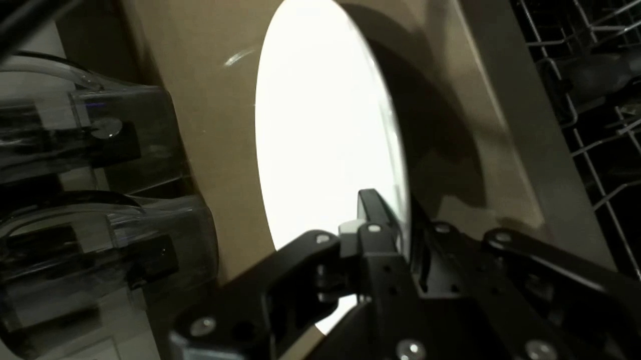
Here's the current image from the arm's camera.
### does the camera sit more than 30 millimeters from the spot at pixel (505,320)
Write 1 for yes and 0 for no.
1

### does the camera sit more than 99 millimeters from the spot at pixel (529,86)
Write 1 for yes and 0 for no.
1

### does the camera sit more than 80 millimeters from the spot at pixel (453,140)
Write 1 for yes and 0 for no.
1

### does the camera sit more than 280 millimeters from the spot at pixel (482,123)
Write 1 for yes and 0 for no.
0

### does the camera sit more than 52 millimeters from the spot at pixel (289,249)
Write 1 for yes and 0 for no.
1

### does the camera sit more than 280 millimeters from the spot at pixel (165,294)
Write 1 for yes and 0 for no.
1

